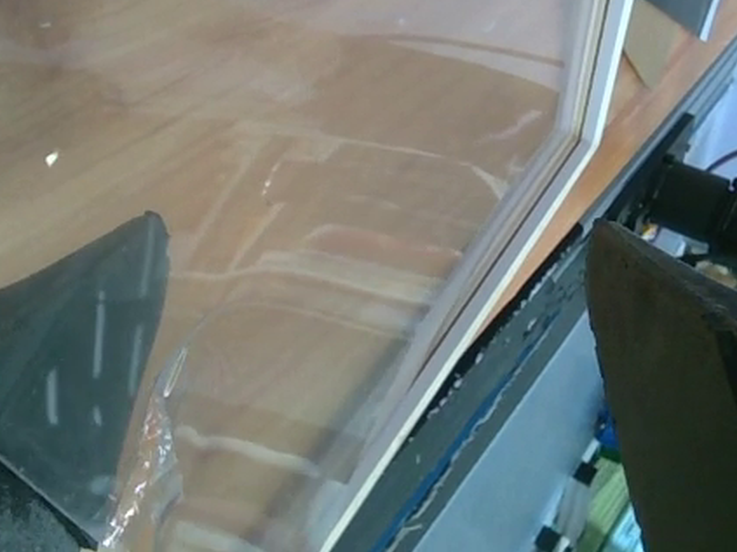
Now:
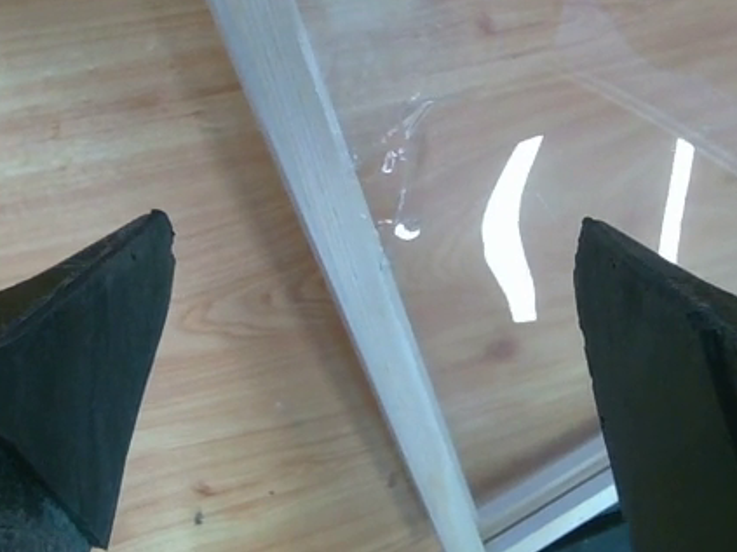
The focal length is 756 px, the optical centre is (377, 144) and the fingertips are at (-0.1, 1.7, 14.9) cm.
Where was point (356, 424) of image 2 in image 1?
out of view
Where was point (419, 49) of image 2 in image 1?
[28, 163]
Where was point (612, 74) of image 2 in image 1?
[273, 113]
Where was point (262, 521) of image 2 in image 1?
out of view
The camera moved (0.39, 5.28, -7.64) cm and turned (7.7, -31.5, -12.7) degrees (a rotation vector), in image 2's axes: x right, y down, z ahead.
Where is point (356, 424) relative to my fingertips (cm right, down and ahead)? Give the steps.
Same point in image 1: out of view, so can't triangulate
Depth by eye ≈ 30.8 cm
Right of the camera = (x - centre x) * depth / focal length = (356 - 377) * 30.8 / 756 = -0.9 cm
Down from the camera = (y - centre y) * depth / focal length = (424 - 144) * 30.8 / 756 = 11.4 cm
Offset = (right, down, depth) - fingertips = (-0.9, 11.4, 30.8) - (-0.1, 1.7, 14.9) = (-0.8, 9.7, 15.9) cm
Is that point where the fingertips would close? no
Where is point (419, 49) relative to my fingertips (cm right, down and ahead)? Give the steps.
Same point in image 1: (28, 163)
Lens distortion: small
With the camera's turn undone = (28, 163) rotated by (-7.7, 31.5, 12.7) degrees = (455, 234)
Disparity in y = 234 - 49 = 185 px
Pixels from centre = 234 - 144 = 90 px
Depth = (focal length * move down - pixels from centre * move ahead) / disparity = (756 * 5.28 - 90 * (-7.64)) / 185 = (3991.68 - (-687.6)) / 185 = 4679.28 / 185 = 25.3 cm
Right of the camera = (x - centre x) * depth / focal length = (419 - 377) * 25.3 / 756 = 1.4 cm
Down from the camera = (y - centre y) * depth / focal length = (49 - 144) * 25.3 / 756 = -3.2 cm
Offset = (right, down, depth) - fingertips = (1.4, -3.2, 25.3) - (-0.1, 1.7, 14.9) = (1.5, -4.9, 10.4) cm
Is that point where the fingertips would close? no
